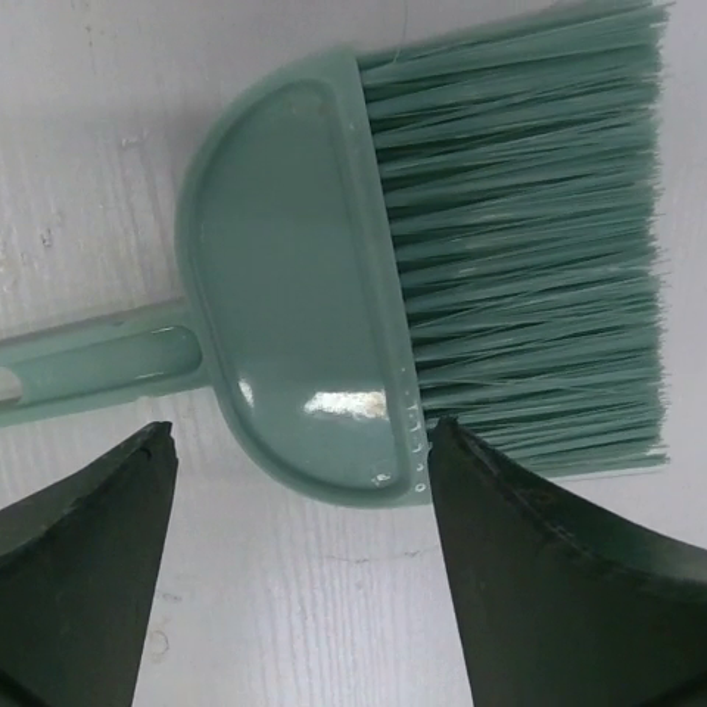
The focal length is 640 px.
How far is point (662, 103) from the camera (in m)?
0.150
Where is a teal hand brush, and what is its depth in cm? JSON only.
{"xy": [315, 339], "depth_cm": 16.9}
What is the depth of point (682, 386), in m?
0.178
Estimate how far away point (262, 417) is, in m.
0.178
